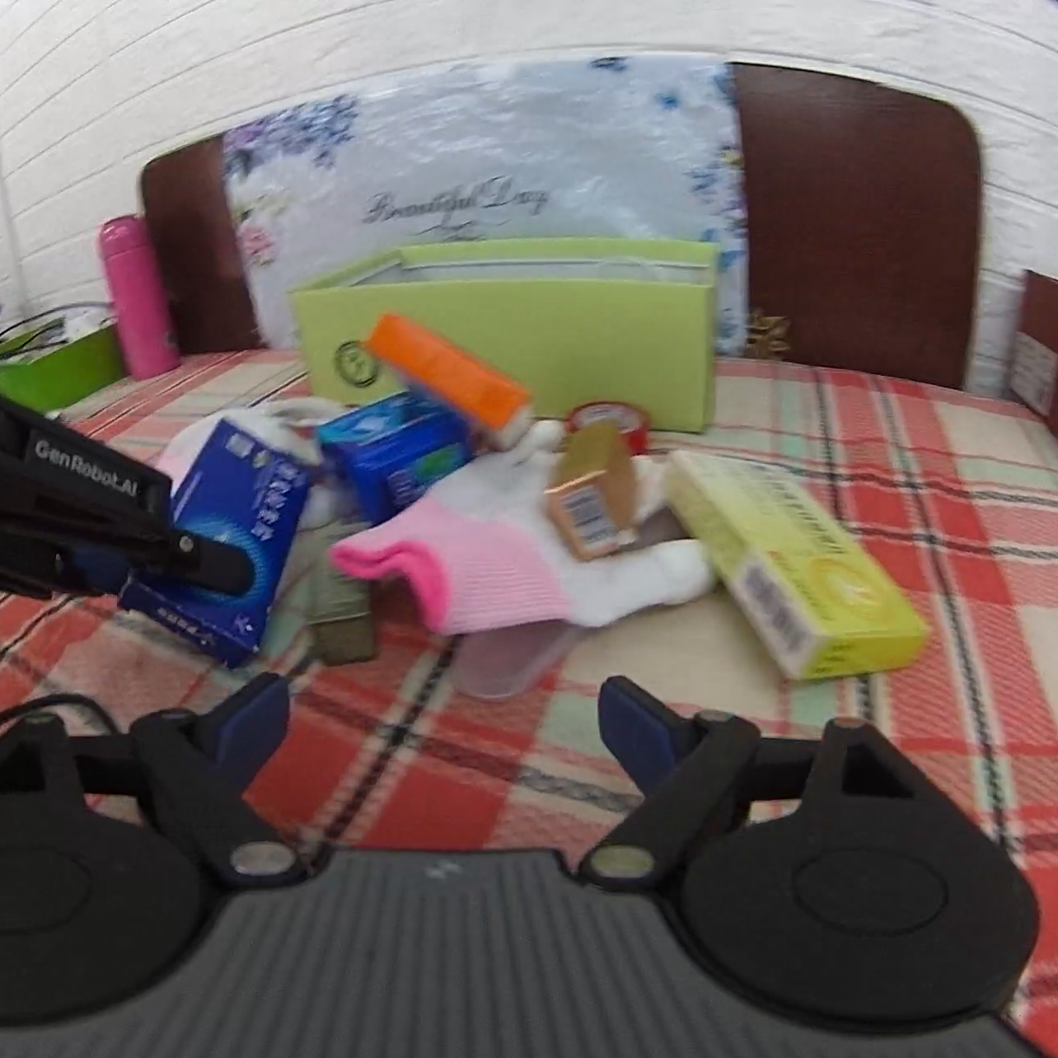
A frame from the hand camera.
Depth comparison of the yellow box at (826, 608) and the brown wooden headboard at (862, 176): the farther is the brown wooden headboard.
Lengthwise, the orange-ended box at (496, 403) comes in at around 72 mm.
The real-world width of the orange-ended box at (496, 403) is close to 21 mm.
